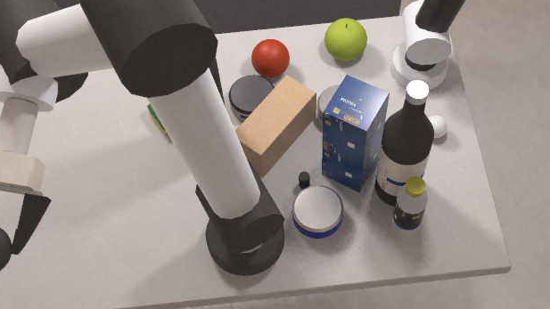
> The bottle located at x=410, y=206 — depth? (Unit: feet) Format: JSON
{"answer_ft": 3.9}
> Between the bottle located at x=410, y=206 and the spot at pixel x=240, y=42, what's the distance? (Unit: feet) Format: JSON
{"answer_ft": 1.6}
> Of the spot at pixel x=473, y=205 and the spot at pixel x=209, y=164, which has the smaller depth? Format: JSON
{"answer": "spot at pixel x=209, y=164"}
